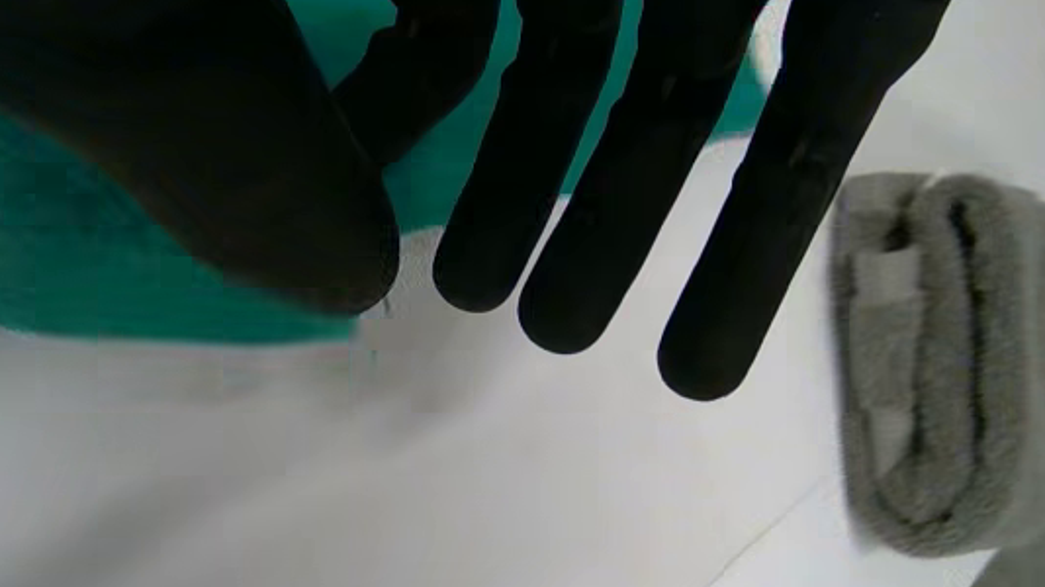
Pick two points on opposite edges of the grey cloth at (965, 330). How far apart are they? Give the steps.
Real size ~ 16.2 cm
Edges: (965, 177), (965, 550)
Size in the image = 550 - 177 = 373 px
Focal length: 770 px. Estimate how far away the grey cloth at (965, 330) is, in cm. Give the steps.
Distance from the camera = focal length * real size / size in the image = 770 * 16.2 / 373 = 33.4 cm
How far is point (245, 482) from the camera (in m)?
0.20
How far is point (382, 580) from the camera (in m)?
0.23
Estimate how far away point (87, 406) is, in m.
0.18
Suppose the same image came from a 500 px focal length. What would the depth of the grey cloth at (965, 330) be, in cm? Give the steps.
Distance from the camera = focal length * real size / size in the image = 500 * 16.2 / 373 = 21.7 cm
